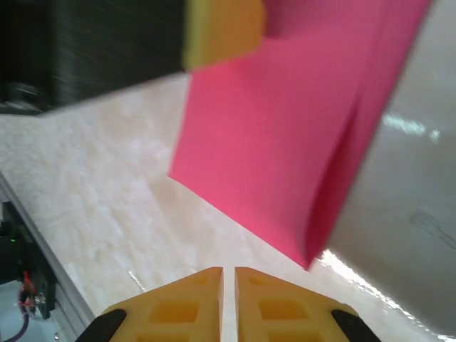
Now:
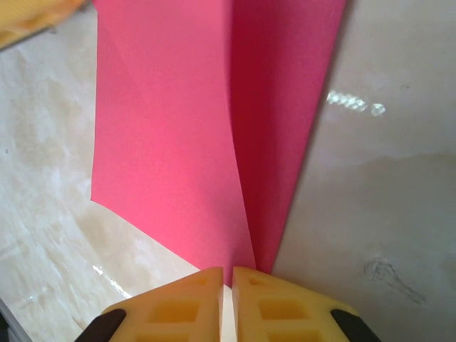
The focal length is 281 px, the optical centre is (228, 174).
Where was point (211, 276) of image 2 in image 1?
on the gripper
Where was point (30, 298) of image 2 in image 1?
[86, 254]
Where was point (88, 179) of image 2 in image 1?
[167, 149]
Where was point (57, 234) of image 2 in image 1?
[126, 195]
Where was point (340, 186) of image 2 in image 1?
[398, 153]
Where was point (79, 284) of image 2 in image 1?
[139, 240]
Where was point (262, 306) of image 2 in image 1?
on the gripper
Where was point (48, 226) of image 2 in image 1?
[118, 189]
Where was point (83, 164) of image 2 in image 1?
[164, 134]
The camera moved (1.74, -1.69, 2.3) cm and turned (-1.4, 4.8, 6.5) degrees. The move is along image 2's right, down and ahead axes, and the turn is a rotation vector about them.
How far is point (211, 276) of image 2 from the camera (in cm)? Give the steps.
In image 1: it moves with the camera, so can't triangulate
Depth by eye ≈ 8.1 cm
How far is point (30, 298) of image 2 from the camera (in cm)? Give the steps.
In image 1: (86, 254)
Lens distortion: small
With the camera's turn undone = (86, 254) rotated by (1.4, -4.8, -6.5) degrees = (67, 268)
Parallax in x = 67 - 30 = 37 px
Pixels from centre = 67 - 228 = -161 px
Depth = (focal length · move right - pixels from centre · move ahead) / parallax = (281 · 1.74 - (-161) · 2.3) / 37 = (488.94 - (-370.3)) / 37 = 859.24 / 37 = 23.2 cm
